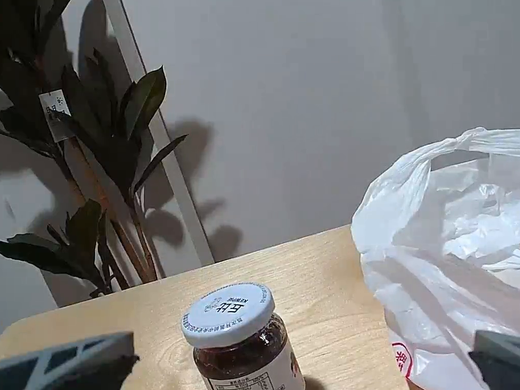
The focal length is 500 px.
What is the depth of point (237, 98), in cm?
163.7
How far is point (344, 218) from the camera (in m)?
1.78
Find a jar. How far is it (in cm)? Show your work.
Position in the image: (247, 367)
Edge pixels: (206, 385), (292, 351)
Size in pixels = √((292 − 206)² + (385 − 351)²) = 92 px
True size ≈ 5.3 cm
Depth = focal length × true size / size in pixels = 500 × 5.3 / 92 = 28.8 cm
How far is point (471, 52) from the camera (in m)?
1.47
